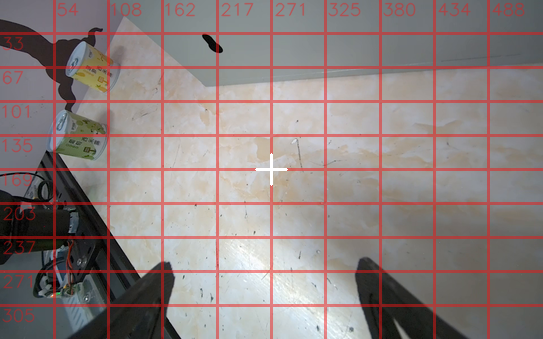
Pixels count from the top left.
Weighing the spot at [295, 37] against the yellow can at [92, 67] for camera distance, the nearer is the spot at [295, 37].
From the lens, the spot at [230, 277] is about 20 cm away.
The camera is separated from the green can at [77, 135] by 34 cm.
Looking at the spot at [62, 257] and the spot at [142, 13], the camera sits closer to the spot at [142, 13].
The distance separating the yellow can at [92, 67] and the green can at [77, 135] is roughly 14 cm.
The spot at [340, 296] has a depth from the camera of 15 cm.
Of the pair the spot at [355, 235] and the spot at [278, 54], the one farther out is the spot at [278, 54].
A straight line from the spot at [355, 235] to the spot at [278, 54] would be 17 cm long.
